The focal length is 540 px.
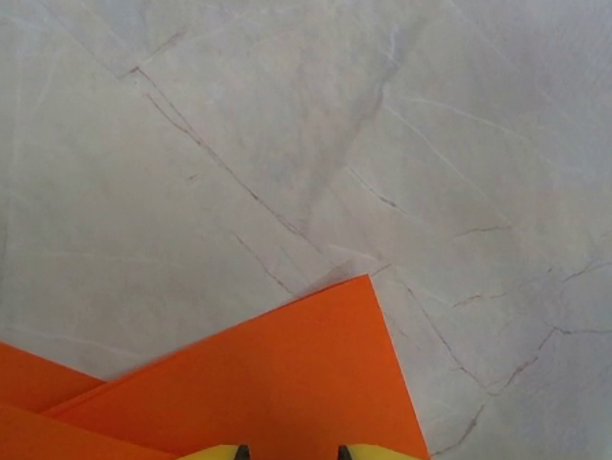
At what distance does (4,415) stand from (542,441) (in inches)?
5.59

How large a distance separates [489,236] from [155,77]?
0.095m

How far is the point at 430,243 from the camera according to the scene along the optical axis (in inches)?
5.08

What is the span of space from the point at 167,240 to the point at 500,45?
0.112 meters

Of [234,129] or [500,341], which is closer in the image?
[234,129]

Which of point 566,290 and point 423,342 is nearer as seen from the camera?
point 423,342

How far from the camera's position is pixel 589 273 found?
0.574 feet

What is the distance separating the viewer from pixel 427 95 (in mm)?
132

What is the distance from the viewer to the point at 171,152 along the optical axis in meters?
0.091

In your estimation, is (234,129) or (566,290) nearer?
(234,129)

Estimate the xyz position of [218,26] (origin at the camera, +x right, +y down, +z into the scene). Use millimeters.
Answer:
(-16, -36, 98)

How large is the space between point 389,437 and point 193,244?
0.061 meters

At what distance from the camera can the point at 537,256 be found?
15.7cm

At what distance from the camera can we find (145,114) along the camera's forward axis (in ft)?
0.291

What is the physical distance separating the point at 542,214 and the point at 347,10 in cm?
8.5

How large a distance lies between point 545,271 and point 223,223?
10.7 centimetres

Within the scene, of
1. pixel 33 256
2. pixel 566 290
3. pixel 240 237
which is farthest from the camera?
pixel 566 290

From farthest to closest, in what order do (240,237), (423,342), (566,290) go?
(566,290), (423,342), (240,237)

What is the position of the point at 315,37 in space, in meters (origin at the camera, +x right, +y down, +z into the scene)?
(0.002, -0.039, 0.112)

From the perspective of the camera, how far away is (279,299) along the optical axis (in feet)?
0.333

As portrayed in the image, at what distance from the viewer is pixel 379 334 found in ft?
0.376

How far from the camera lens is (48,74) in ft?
0.262

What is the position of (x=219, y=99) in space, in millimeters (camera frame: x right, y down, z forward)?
(-15, -23, 97)
